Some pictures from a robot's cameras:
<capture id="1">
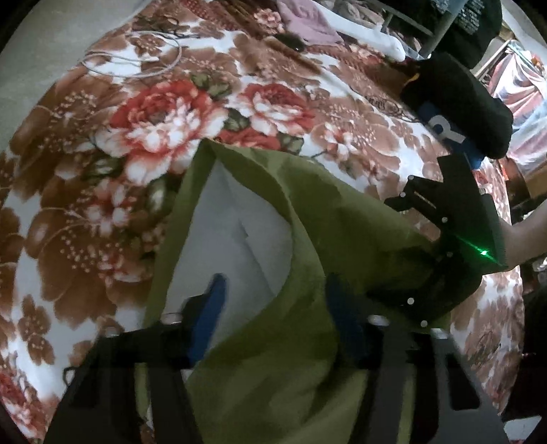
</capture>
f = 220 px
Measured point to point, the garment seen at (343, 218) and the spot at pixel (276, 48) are 455 mm apart.
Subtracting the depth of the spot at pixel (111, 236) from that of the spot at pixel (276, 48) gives 200 mm.
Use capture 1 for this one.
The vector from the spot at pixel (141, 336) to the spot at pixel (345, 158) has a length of 327 mm.
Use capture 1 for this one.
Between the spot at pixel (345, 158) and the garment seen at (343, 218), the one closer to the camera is the garment seen at (343, 218).
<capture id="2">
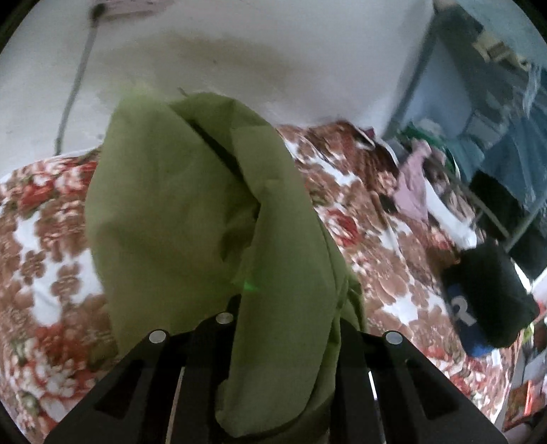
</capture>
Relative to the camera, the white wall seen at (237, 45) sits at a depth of 432 mm.
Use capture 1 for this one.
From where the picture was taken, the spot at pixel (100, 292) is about 172 mm away.
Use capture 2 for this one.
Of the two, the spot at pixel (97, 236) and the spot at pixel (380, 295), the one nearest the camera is the spot at pixel (97, 236).
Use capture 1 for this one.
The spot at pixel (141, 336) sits 64 mm from the camera.
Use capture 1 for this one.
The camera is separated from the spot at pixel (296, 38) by 436 mm.
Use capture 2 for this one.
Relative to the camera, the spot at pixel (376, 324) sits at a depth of 371 mm.
